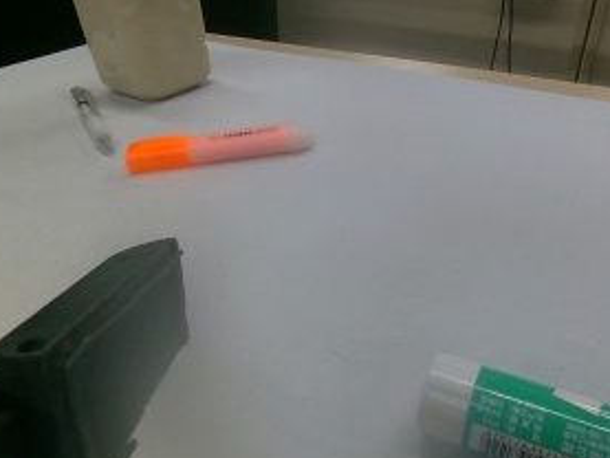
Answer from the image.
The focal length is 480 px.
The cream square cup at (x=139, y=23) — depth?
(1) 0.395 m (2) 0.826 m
1
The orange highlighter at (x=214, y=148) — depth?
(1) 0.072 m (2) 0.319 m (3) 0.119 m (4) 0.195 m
2
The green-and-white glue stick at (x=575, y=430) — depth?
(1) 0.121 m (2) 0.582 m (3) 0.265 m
1
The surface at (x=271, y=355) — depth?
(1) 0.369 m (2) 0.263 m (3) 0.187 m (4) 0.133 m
3
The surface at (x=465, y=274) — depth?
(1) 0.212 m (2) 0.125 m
1
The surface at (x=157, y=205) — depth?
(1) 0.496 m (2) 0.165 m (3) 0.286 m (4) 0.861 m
3
